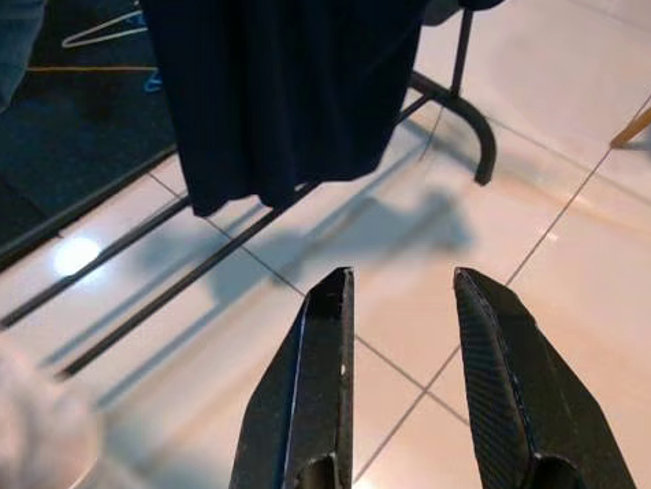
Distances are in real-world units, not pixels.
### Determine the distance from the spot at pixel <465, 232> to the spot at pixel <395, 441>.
15.3 in

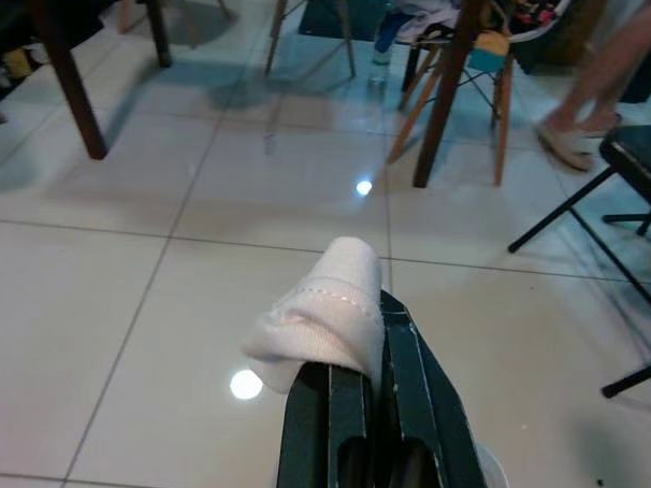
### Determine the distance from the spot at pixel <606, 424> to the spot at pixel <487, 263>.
17.0 in

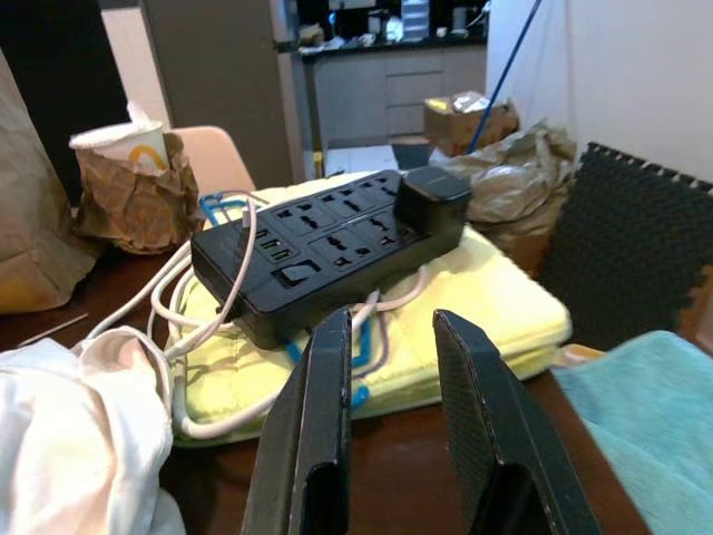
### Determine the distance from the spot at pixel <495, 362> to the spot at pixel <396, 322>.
8.1 in

